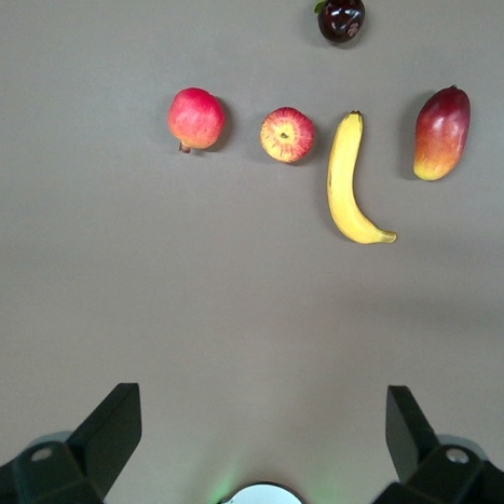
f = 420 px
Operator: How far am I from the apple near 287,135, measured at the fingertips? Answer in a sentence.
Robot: From the end effector fingertips to the apple near 287,135 it is 438 millimeters.
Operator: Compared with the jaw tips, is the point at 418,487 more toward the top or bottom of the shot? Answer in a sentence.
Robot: The point at 418,487 is nearer the bottom of the shot than the jaw tips.
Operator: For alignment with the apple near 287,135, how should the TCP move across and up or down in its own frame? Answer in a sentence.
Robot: The alignment correction needed for the apple near 287,135 in the end effector's frame is 7 millimeters right and 177 millimeters up.
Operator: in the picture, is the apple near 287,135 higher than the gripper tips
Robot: Yes.
